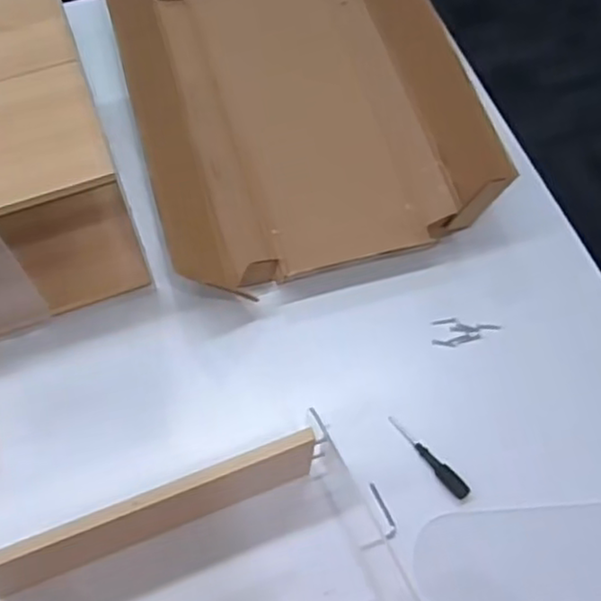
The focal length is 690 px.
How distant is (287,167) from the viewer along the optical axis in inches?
36.38

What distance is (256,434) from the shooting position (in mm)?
787

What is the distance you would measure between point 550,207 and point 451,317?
0.673 feet

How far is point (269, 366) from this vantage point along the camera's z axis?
0.809m

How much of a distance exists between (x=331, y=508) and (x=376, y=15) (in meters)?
0.687

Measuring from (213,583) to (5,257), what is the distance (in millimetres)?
399

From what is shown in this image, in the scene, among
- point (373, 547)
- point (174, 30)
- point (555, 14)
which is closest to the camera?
point (373, 547)

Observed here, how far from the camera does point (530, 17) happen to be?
6.925 feet

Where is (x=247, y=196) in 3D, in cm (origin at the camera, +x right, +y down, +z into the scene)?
(-7.0, -13.7, 89.9)

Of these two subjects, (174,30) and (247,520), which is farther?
(174,30)

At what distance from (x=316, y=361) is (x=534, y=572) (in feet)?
1.050

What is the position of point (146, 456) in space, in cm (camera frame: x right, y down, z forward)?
(-17.3, 17.6, 77.7)

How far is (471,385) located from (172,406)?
0.349m

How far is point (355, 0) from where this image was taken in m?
1.036

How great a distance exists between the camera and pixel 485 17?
7.246 ft

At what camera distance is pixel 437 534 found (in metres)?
0.743

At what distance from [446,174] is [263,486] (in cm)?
45.1

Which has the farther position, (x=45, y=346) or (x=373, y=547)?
(x=45, y=346)

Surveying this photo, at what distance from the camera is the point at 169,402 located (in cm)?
80.0

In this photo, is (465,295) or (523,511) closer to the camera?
(523,511)

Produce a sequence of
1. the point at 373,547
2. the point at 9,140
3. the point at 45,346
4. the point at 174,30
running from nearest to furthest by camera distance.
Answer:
the point at 9,140, the point at 373,547, the point at 45,346, the point at 174,30

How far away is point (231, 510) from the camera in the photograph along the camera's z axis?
29.25 inches

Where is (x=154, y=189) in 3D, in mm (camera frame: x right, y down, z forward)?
(-178, -136, 827)
